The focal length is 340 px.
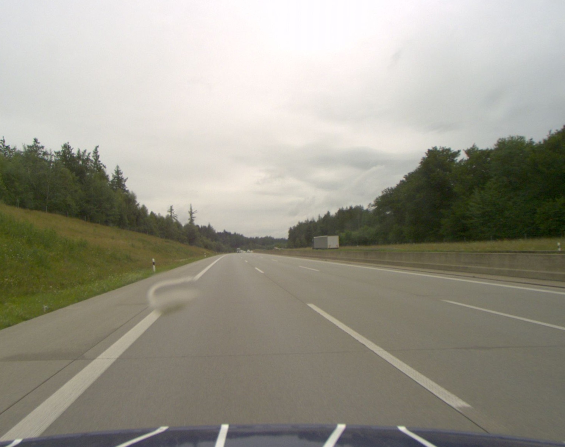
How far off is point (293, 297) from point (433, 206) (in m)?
82.8

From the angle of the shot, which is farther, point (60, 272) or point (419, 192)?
point (419, 192)

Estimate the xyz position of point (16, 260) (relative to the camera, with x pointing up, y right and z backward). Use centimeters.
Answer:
(-193, -1438, -1627)

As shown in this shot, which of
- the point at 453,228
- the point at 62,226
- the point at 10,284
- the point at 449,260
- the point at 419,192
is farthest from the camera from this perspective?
the point at 419,192

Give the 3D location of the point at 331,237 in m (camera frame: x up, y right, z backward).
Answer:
(-3.35, 9.67, -79.44)

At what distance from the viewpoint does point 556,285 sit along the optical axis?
13.3m

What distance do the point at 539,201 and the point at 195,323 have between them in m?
67.0

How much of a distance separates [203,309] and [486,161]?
77064 mm

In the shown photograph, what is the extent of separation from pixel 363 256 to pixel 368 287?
686 inches

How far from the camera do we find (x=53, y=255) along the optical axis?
67.1ft

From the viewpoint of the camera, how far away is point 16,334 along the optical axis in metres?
6.33

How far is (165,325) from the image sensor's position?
7.27 metres

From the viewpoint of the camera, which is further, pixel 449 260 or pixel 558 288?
pixel 449 260

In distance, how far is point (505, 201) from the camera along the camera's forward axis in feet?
211

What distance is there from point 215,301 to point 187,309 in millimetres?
1842

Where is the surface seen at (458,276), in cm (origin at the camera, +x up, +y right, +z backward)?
(-255, 786, -1751)

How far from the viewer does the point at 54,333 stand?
6.40 metres

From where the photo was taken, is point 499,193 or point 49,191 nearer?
point 49,191

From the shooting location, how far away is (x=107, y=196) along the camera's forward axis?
69.1 meters

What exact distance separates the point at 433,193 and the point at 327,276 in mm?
75355

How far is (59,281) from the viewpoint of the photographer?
628 inches

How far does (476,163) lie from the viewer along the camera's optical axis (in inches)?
2935

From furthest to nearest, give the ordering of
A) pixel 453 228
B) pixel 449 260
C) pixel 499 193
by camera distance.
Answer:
pixel 453 228 > pixel 499 193 > pixel 449 260
